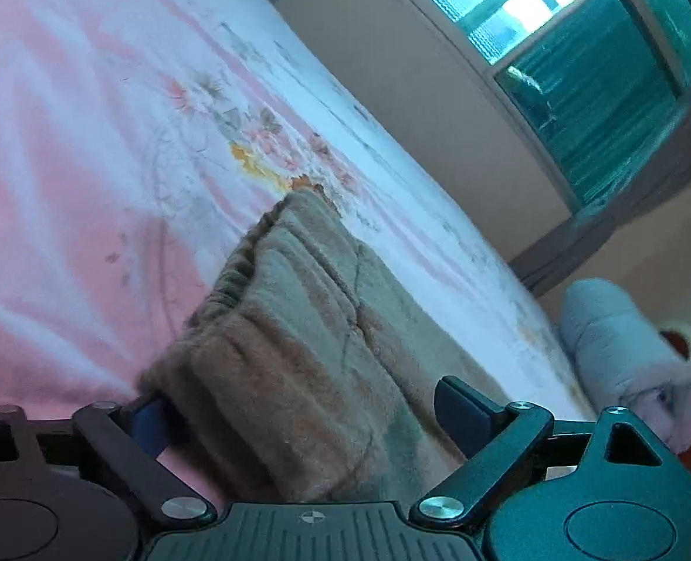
Order pixel [350, 428] and pixel [556, 164] by distance to the camera: which is closest? Return JSON. Answer: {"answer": "pixel [350, 428]"}
Find the real distance, not the image one, between pixel [350, 428] and pixel [636, 19]. Give it in m. Return JSON. Answer: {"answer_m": 2.30}
Okay, pixel [636, 19] versus pixel [544, 425]: which one's closer to the camera? Return JSON. Answer: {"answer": "pixel [544, 425]"}
i need the depth for pixel [600, 191]
Give it in m. Return JSON. Answer: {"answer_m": 1.82}
For this image, determine the depth of pixel [366, 94]. Give it in m. Return JSON. Answer: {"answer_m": 1.60}
how far apart pixel [620, 3] and pixel [600, 191]
Give it in m. Return JSON. Answer: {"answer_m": 0.94}
What's the distance between pixel [366, 94] and pixel [556, 164] (m)? Return JSON. Answer: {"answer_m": 0.90}
Depth of pixel [620, 3] from the viewer (m)? Return JSON. Answer: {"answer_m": 1.45}
